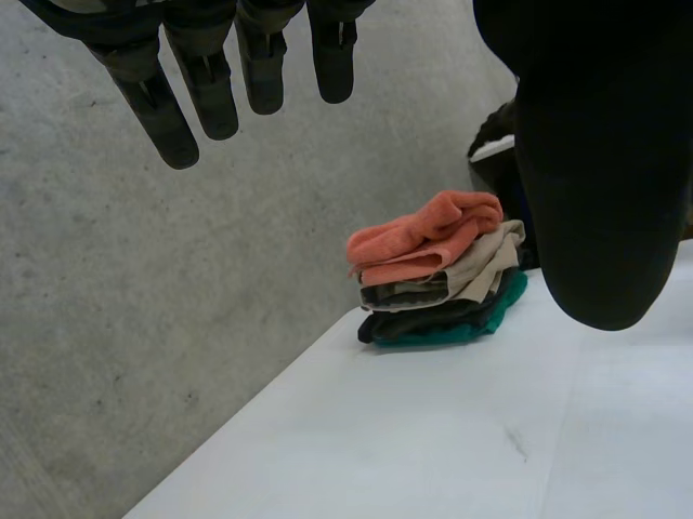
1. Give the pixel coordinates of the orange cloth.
(428, 239)
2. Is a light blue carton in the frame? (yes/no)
No
